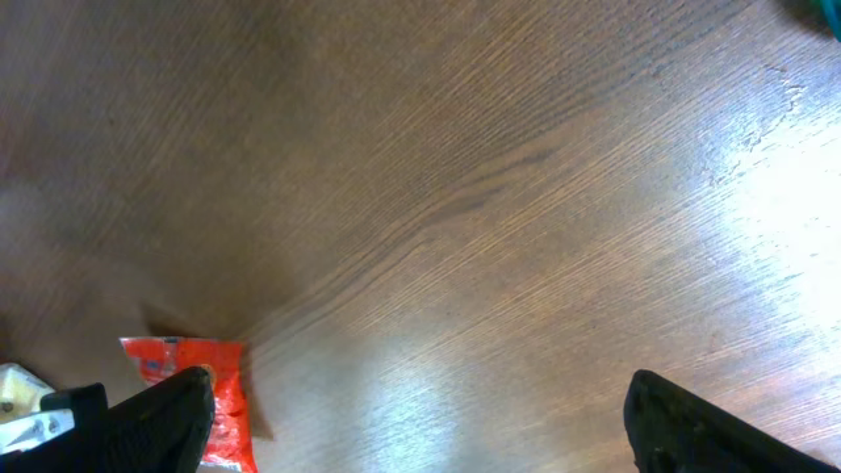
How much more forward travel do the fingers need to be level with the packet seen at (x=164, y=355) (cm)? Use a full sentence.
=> Projected onto the approach axis, the distance from the fingertips to the packet seen at (x=164, y=355) comes to 24.9 cm.
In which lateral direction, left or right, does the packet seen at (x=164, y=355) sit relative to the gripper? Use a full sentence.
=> For alignment with the packet seen at (x=164, y=355), the direction of travel is left.
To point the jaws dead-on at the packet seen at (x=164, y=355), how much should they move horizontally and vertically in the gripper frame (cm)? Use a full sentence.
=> It's 24.4 cm to the left and 20.3 cm down in the gripper's frame.
